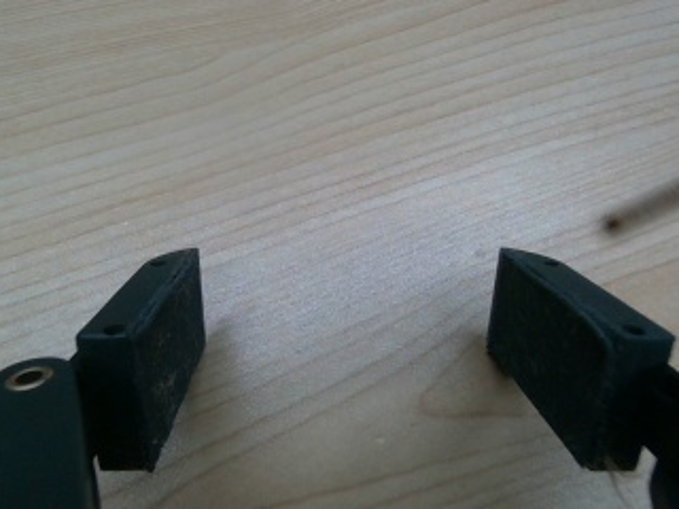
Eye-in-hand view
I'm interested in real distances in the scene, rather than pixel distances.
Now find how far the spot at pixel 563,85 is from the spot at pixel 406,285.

10.8 centimetres

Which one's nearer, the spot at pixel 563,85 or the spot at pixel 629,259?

the spot at pixel 629,259

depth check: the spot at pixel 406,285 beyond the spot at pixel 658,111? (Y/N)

N

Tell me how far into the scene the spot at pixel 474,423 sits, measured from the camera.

11.6 centimetres

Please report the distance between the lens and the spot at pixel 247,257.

13.0 centimetres

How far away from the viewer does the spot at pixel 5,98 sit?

14.6 centimetres

